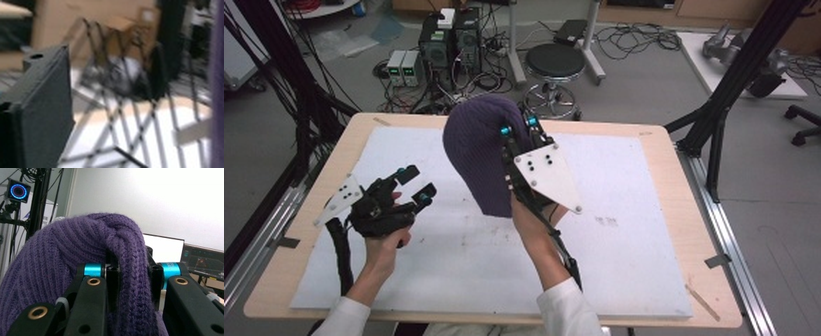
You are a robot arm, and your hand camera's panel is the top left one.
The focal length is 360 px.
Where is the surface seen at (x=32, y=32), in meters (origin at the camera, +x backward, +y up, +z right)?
(-3.080, 0.444, -0.670)

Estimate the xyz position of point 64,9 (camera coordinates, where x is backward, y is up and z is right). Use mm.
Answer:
(-3164, 664, -408)

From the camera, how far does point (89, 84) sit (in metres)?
2.75

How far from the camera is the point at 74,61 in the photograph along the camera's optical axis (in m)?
3.43

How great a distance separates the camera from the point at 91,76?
108.70 inches

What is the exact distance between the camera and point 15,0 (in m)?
2.88

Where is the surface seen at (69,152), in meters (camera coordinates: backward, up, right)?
(-0.476, -0.087, -0.053)

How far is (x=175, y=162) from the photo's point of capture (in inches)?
19.44

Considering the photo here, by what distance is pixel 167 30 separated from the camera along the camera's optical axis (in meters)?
1.54

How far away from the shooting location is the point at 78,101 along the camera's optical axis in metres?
2.58

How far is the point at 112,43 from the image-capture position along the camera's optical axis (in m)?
3.40

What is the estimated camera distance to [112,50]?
11.199 feet

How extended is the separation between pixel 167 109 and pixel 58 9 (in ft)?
8.49
